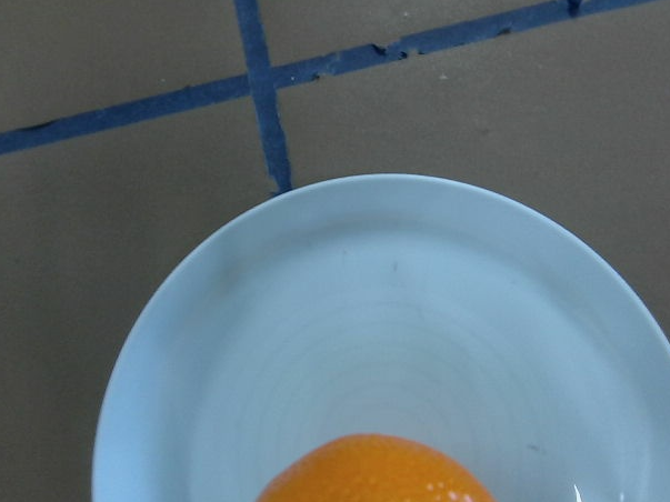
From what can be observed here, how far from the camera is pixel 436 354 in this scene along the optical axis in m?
0.18

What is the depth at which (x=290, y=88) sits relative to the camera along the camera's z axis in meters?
0.21

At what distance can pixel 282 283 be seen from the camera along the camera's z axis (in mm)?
189

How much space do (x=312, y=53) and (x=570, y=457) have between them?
0.18m

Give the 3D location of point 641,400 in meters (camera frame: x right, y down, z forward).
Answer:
(0.099, 0.048, 0.167)

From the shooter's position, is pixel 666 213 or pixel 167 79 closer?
pixel 666 213

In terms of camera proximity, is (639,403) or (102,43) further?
(102,43)

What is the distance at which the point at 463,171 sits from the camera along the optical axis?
19.5cm

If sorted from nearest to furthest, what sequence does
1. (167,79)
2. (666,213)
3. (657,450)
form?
1. (657,450)
2. (666,213)
3. (167,79)

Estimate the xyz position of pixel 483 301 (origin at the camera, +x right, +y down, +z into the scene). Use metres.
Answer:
(0.053, 0.018, 0.183)

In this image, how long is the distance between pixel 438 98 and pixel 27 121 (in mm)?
171

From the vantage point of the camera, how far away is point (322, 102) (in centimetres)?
20.6

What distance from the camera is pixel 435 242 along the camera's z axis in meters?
0.19

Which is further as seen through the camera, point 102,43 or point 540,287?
point 102,43

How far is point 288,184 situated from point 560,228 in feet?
0.33

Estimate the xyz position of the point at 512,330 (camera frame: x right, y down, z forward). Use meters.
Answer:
(0.062, 0.028, 0.180)

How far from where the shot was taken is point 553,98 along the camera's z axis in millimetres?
198

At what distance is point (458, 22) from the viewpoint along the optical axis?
0.21 metres

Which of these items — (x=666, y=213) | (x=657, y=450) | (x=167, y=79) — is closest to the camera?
(x=657, y=450)

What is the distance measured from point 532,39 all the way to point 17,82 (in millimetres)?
216

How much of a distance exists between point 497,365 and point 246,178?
117mm

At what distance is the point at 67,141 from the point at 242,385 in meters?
0.13

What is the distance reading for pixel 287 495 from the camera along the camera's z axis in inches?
5.74
